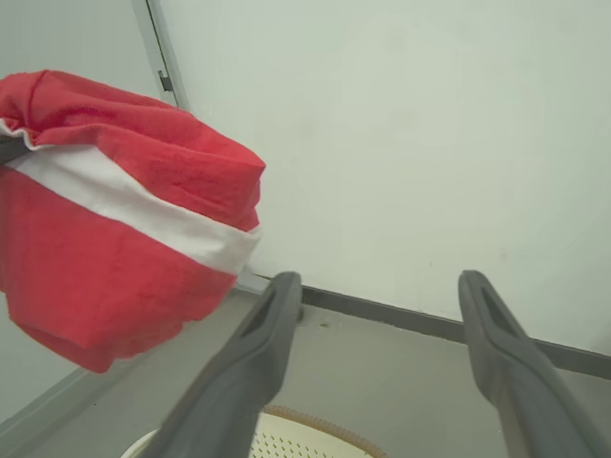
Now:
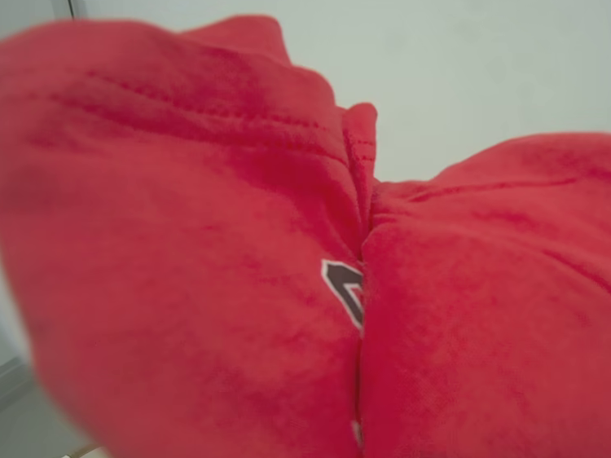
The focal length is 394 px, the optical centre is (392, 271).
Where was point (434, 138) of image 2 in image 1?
[504, 86]
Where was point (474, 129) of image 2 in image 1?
[549, 72]
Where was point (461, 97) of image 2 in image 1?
[534, 38]
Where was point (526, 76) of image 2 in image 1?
[608, 6]
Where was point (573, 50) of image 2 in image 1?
out of view
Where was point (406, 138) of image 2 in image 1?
[473, 90]
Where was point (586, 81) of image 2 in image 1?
out of view
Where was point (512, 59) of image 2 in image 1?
out of view
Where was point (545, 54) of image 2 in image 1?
out of view
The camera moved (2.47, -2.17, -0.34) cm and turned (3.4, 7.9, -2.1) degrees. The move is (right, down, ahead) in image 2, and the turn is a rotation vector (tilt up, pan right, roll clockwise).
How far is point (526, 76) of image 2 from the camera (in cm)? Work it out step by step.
Same point in image 1: (608, 6)
Lens distortion: too large to triangulate
Depth ≈ 47.7 cm
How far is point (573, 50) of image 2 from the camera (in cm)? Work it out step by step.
Same point in image 1: out of view, so can't triangulate
Depth ≈ 44.8 cm
